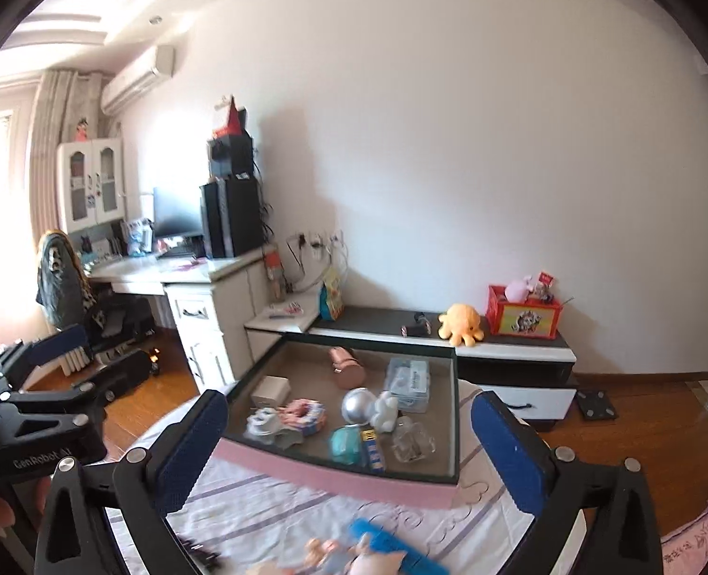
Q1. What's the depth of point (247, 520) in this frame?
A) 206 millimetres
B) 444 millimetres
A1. A)

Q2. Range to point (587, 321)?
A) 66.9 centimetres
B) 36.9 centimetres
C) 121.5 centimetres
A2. C)

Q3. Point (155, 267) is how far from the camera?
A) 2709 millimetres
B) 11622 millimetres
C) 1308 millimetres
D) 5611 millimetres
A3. C)

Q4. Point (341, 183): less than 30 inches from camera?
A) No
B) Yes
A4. A)

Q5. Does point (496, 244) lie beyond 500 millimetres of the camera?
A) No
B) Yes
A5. B)

